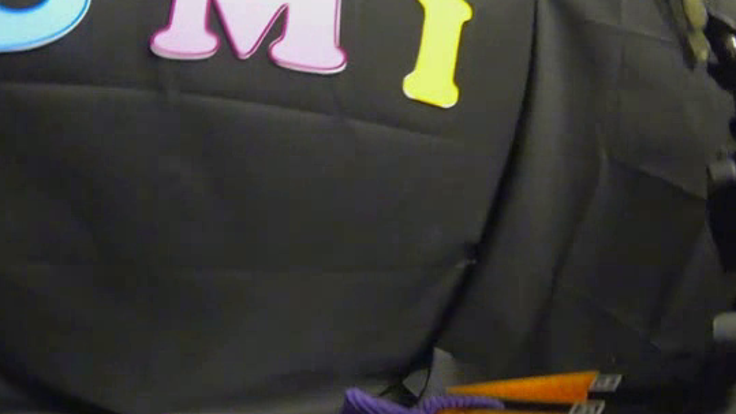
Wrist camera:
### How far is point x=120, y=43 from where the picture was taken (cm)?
About 55 cm.

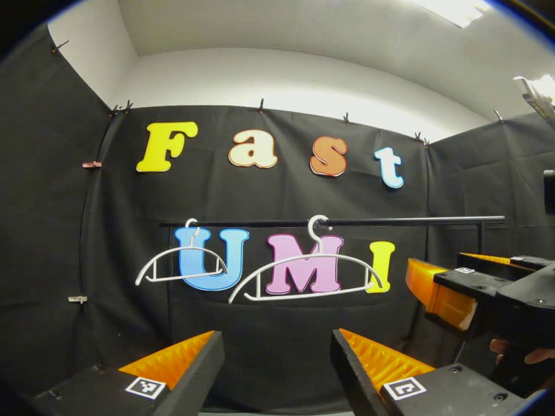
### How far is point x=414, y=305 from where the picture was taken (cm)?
About 104 cm.

